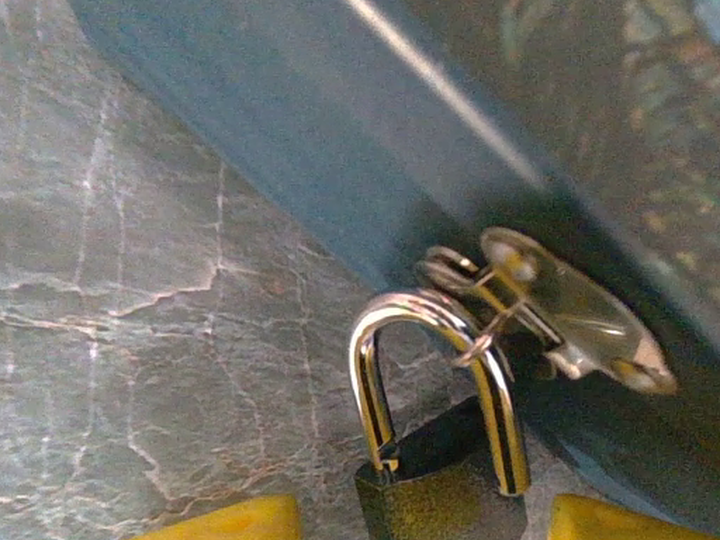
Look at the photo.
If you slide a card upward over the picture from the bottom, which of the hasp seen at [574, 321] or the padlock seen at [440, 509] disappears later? the hasp
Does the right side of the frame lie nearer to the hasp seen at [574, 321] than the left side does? yes
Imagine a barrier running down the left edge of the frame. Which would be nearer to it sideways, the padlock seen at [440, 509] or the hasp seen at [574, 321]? the padlock
